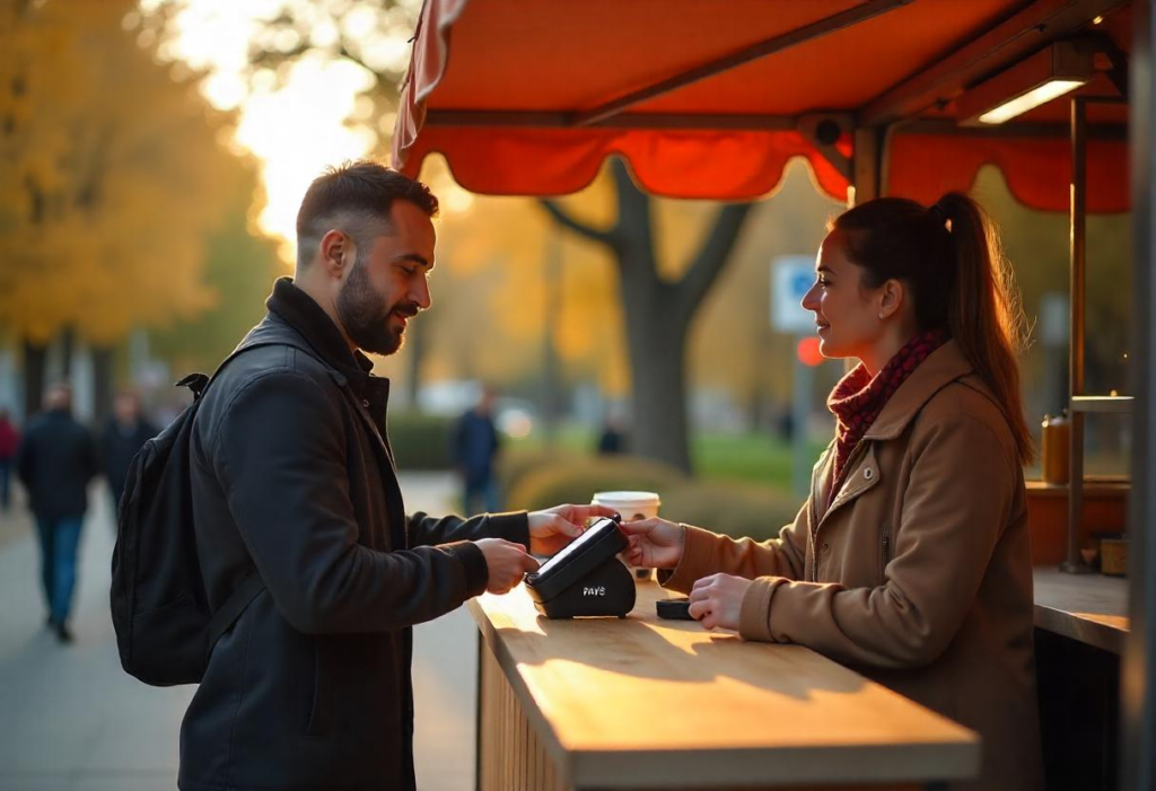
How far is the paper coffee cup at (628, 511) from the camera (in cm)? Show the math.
Opposite edges: (600, 491), (651, 580)
True size ≈ 30.9 cm
Size in pixels = √((651 - 600)² + (580 - 491)²) = 103 px
Focal length ≈ 1380 px
Distance from the camera = focal length × true size / size in pixels = 1380 × 30.9 / 103 = 414.0 cm
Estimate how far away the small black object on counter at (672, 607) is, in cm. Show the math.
Opposite edges: (655, 610), (689, 608)
True size ≈ 8.9 cm
Size in pixels = √((689 - 655)² + (610 - 608)²) = 34 px
Distance from the camera = focal length × true size / size in pixels = 1380 × 8.9 / 34 = 361.2 cm
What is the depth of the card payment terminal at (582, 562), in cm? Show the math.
Opposite edges: (523, 582), (635, 582)
True size ≈ 28.6 cm
Size in pixels = 635 - 523 = 112 px
Distance from the camera = focal length × true size / size in pixels = 1380 × 28.6 / 112 = 352.4 cm
